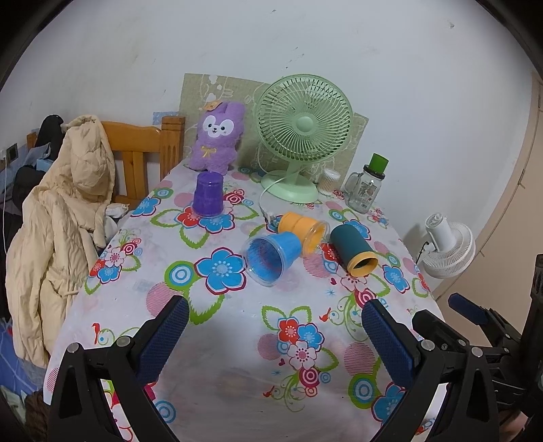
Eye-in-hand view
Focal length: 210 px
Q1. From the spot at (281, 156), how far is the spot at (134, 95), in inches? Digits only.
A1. 21.9

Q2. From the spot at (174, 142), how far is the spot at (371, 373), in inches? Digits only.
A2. 28.8

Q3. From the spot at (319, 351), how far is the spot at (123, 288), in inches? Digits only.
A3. 11.6

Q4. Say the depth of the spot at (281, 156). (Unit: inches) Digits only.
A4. 18.9

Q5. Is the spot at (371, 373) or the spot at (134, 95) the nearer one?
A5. spot at (371, 373)

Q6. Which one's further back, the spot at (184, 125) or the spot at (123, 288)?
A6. spot at (184, 125)

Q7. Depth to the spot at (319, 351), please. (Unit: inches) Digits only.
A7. 10.0

